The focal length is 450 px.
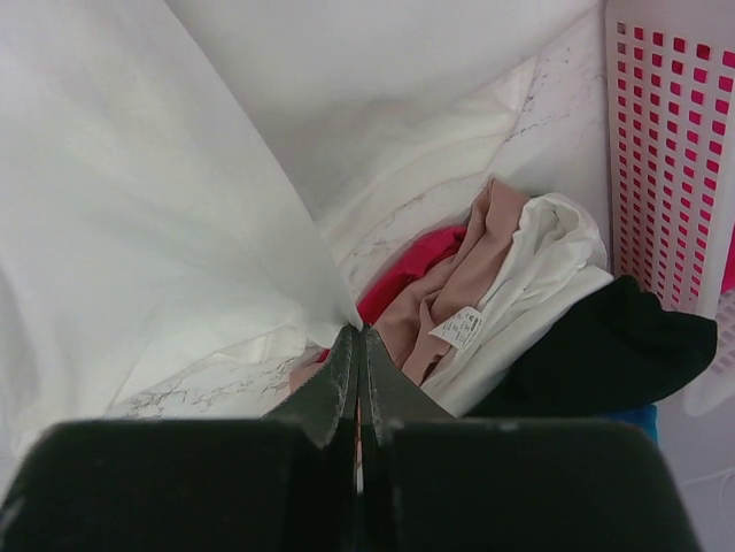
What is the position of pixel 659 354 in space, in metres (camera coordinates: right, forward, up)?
(0.144, 0.217, -0.038)

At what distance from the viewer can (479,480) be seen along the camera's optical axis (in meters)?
0.031

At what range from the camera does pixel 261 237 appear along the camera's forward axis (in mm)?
207

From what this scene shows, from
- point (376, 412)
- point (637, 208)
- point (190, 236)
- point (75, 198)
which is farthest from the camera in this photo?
point (637, 208)

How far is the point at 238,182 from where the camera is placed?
19.4 cm

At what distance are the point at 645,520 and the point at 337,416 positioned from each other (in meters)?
0.055

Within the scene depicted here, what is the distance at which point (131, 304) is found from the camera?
202mm

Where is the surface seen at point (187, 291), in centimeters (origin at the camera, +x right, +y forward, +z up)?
(-8.2, 20.8, -0.7)

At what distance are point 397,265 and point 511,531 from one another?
241mm

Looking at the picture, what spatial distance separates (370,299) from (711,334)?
18.0 centimetres

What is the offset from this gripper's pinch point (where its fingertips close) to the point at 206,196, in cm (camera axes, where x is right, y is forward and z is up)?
(-6.6, 4.2, 5.5)

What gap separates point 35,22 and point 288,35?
0.088m

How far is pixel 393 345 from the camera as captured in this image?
258 mm

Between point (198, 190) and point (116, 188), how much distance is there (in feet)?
0.100

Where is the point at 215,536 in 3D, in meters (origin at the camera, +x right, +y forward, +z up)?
(-0.010, 0.029, -0.017)

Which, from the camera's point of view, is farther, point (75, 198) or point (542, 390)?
point (542, 390)

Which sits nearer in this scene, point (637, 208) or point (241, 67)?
point (241, 67)

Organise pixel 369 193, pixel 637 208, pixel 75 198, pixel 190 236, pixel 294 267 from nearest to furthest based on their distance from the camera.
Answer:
pixel 75 198
pixel 190 236
pixel 294 267
pixel 369 193
pixel 637 208

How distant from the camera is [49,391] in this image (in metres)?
0.210

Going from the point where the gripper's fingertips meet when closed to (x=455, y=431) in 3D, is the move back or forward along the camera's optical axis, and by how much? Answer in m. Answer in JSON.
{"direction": "back", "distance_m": 0.115}

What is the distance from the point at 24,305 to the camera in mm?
187

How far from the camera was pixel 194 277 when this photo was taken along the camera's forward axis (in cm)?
20.5

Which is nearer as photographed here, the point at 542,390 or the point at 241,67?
the point at 241,67

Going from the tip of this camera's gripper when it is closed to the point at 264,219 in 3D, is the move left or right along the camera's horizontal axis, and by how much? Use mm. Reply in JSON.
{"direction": "left", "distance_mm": 44}

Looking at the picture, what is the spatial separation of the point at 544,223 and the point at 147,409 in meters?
0.258

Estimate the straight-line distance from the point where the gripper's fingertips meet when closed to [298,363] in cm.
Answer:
14.6

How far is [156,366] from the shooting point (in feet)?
0.761
